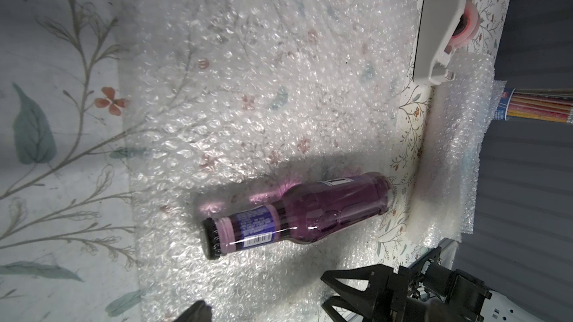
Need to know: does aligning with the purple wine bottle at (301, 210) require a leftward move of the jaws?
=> Yep.
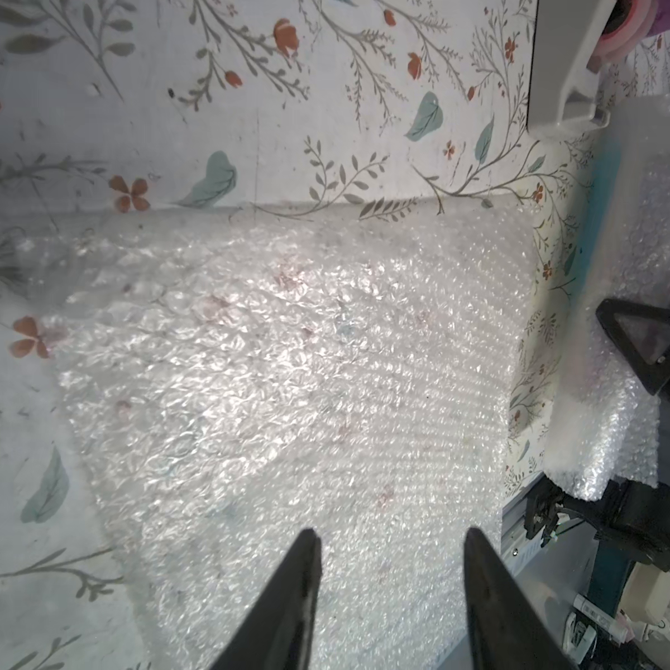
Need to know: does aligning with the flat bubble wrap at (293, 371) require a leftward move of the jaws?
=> Yep.
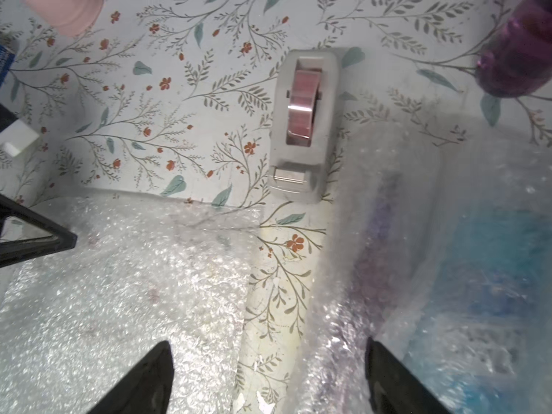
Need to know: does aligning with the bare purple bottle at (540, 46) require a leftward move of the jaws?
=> Nope.
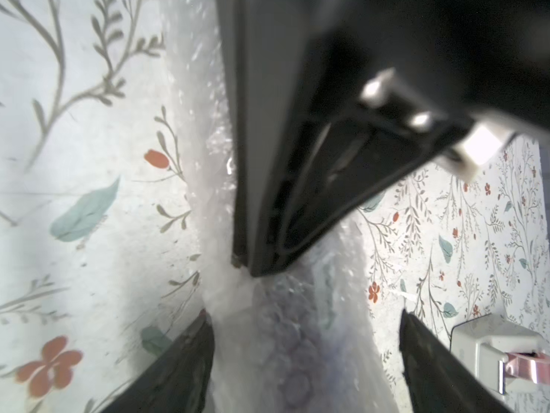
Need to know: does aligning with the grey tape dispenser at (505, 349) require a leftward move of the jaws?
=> Nope.
